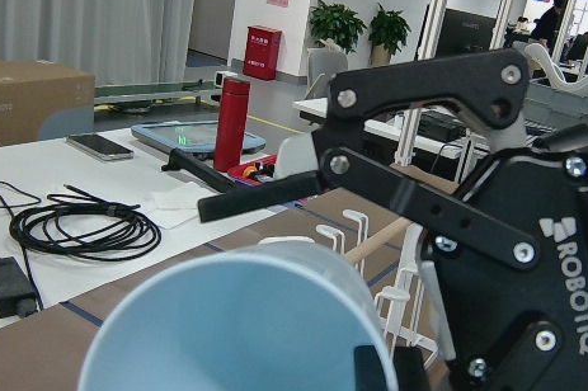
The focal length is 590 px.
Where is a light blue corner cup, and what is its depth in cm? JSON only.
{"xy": [230, 345], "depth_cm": 20.4}
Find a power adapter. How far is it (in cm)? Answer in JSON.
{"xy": [8, 288], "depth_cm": 75.9}
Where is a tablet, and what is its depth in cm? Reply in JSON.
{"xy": [193, 137], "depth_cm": 149.2}
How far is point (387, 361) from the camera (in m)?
0.142
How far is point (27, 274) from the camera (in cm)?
84.9
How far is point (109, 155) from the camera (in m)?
1.336
